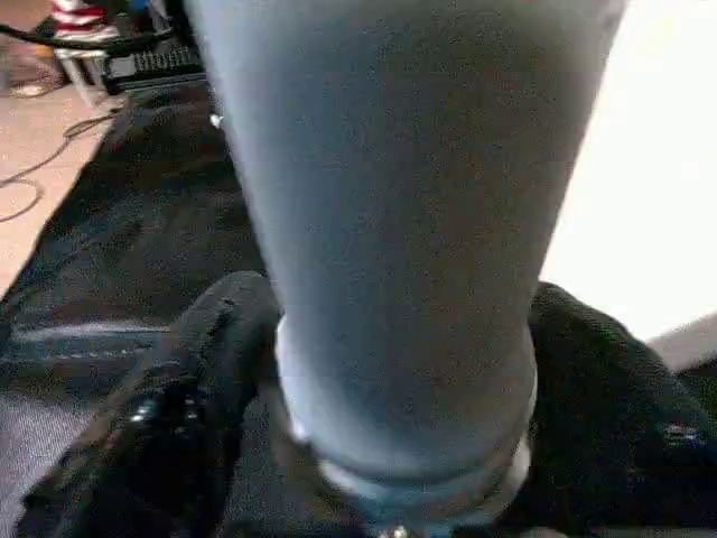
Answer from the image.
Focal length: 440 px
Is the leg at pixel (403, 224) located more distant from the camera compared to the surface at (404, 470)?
No
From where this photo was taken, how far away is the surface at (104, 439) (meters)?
~0.059 m
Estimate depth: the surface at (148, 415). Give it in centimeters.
~6.3 cm
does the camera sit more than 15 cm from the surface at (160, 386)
No
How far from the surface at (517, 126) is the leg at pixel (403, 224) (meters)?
~0.016 m
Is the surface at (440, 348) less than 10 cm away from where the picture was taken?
Yes
